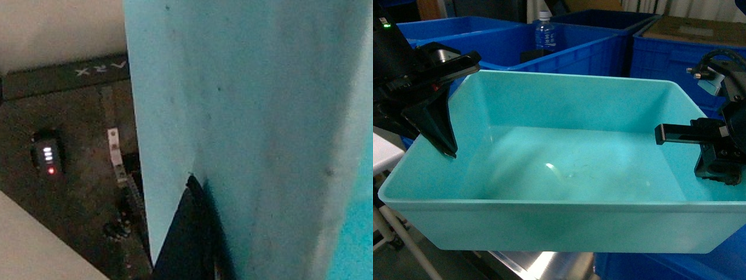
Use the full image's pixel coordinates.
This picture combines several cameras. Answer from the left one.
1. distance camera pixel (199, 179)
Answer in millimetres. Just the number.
94
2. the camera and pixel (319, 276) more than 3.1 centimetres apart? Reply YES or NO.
YES.
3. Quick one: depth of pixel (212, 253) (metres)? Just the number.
0.083
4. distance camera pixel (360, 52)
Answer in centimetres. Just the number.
4.6
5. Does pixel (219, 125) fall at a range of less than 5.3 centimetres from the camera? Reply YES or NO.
NO.
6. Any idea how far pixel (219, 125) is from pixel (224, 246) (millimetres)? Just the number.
20
